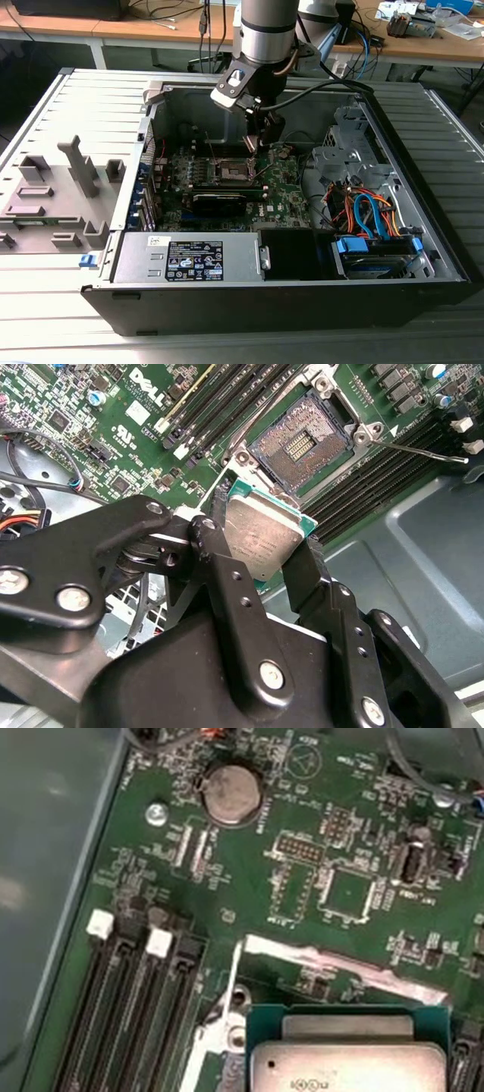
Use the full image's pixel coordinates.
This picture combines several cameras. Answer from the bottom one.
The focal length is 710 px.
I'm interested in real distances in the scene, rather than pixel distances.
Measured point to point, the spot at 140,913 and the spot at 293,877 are 55 mm apart.
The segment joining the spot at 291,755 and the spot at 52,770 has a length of 86 mm.
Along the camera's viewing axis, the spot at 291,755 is 245 mm out.
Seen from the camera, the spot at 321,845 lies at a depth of 246 mm.
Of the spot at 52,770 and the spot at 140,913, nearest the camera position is the spot at 52,770.
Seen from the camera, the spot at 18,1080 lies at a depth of 258 mm.
